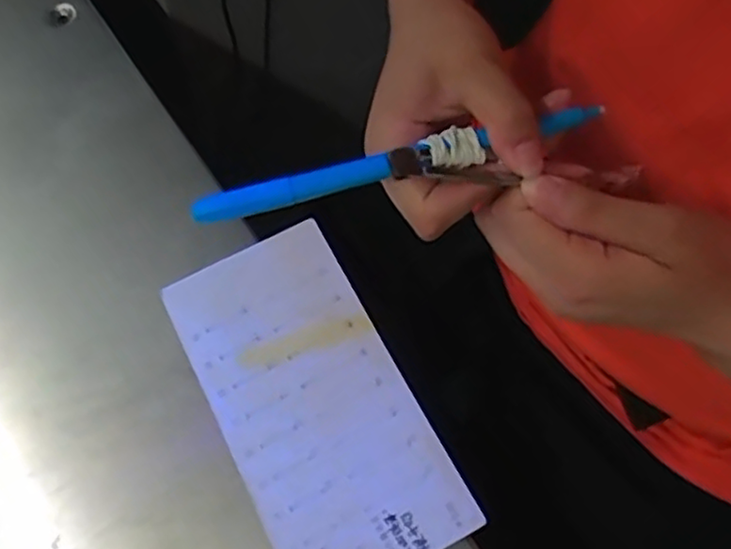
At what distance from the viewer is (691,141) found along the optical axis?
0.28 m

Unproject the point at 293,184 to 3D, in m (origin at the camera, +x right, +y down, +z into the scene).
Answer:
(-0.028, -0.035, 0.256)

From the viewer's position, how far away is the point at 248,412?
356 millimetres

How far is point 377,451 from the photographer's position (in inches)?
13.68

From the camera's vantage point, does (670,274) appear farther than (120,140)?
No

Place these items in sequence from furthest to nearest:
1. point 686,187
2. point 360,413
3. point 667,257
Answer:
point 360,413 → point 686,187 → point 667,257

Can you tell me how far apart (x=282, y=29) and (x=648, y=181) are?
467 millimetres

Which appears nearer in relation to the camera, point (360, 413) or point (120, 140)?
point (360, 413)

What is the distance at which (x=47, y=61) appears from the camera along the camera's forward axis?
17.10 inches

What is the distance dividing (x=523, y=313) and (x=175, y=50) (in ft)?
1.31

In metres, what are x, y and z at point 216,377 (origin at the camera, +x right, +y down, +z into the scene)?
(-0.081, 0.056, 0.363)

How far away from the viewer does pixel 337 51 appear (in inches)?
28.25

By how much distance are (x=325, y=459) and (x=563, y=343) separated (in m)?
0.17

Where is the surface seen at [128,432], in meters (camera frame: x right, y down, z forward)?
(-0.127, 0.085, 0.355)

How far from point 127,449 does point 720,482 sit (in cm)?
35.4

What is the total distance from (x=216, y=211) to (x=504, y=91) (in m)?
0.12

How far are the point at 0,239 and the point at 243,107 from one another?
0.34 metres

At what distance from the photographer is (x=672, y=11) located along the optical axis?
0.26m

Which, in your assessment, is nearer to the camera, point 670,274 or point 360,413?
point 670,274

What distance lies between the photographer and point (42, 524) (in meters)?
0.34

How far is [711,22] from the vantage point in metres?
0.26

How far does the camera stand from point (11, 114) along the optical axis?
1.386 feet

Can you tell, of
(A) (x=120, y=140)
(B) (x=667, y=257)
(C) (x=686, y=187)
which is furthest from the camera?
(A) (x=120, y=140)
